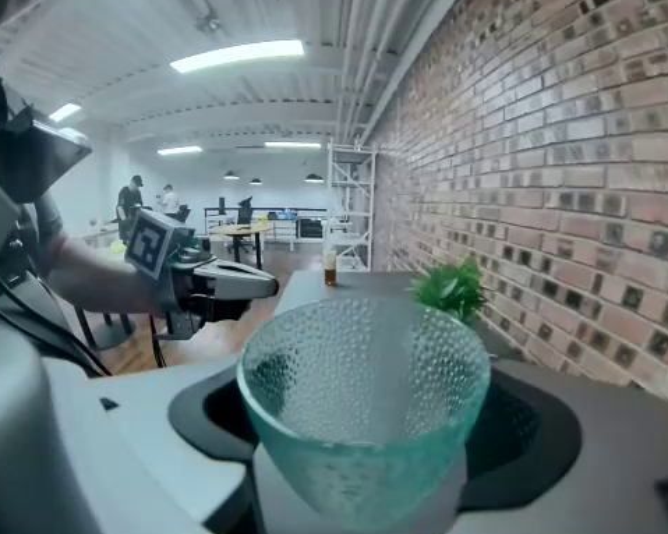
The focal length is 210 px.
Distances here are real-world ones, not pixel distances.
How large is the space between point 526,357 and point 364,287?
29.51 inches

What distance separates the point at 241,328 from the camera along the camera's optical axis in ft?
6.50

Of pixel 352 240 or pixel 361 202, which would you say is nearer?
pixel 352 240

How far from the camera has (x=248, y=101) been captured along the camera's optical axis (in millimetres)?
3019

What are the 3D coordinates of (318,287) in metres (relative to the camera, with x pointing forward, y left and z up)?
(1.051, 0.077, -0.104)

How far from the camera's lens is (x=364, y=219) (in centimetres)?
329.9

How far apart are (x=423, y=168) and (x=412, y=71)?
892 millimetres

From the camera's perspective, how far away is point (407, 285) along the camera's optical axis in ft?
3.51

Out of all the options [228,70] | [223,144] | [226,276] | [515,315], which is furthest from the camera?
[223,144]

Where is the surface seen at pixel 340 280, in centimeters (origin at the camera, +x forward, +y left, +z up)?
(114.6, -3.7, -7.7)

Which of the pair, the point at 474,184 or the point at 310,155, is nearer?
the point at 474,184

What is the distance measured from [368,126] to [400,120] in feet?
5.90

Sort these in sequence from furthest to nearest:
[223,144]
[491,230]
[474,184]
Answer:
[223,144] → [474,184] → [491,230]

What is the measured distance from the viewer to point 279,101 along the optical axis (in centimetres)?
305.2

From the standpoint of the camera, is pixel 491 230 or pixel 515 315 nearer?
pixel 515 315

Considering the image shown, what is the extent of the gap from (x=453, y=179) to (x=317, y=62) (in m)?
2.12

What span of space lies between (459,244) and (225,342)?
6.370 ft

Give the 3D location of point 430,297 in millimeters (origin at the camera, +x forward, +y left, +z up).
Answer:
(489, -238, -80)

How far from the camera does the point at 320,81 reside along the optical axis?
241.2 centimetres

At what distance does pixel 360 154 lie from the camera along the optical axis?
100.55 inches

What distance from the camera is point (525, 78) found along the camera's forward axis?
0.33 meters

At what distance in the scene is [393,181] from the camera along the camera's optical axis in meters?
1.80

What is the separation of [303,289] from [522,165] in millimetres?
1020
